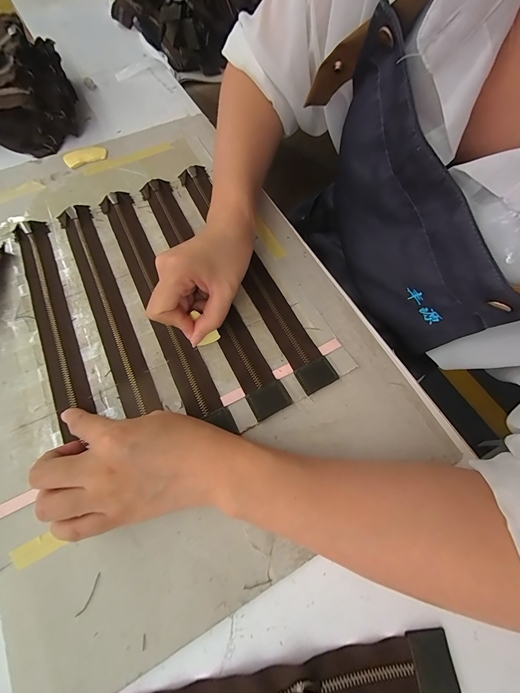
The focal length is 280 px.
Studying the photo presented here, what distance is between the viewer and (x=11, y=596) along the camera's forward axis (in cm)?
20.2

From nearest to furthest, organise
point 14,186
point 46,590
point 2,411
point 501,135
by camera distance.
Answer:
point 501,135 → point 46,590 → point 2,411 → point 14,186

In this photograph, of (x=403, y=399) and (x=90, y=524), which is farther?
(x=403, y=399)

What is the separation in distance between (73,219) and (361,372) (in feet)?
1.200

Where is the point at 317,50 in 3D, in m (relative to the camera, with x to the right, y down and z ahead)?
(0.051, -0.265, 0.250)

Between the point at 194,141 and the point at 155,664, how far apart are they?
54.1 cm

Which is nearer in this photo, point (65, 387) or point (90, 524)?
point (90, 524)

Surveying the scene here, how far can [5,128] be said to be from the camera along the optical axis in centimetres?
36.4

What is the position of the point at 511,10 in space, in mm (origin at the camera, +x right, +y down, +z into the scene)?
(127, -170, 141)

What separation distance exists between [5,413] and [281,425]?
0.248 m

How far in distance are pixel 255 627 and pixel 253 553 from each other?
43 mm

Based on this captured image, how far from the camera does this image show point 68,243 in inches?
12.86

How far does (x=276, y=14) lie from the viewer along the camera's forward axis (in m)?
0.255

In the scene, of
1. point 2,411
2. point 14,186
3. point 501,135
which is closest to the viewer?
point 501,135

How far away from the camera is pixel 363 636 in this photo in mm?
197

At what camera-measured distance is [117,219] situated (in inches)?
13.31

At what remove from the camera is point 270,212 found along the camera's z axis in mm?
333

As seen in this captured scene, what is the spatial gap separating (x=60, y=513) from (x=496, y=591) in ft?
0.865

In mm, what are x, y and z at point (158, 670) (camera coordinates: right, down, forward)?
(-68, 219, 189)

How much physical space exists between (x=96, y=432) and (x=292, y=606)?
18.9 centimetres

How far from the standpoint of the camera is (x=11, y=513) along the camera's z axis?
22.0 cm

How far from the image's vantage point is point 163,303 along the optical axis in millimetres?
222

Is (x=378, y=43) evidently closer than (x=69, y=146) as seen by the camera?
Yes
